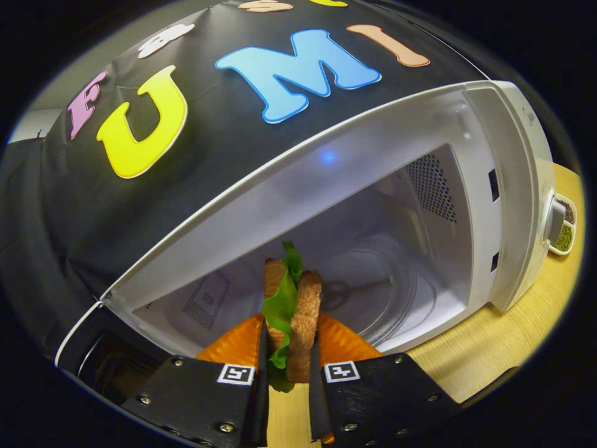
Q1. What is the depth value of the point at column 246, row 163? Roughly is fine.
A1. 39 centimeters

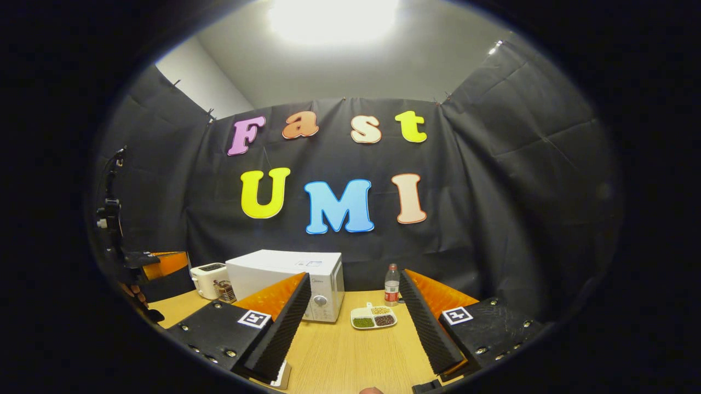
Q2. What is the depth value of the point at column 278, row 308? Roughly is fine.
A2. 8 centimeters

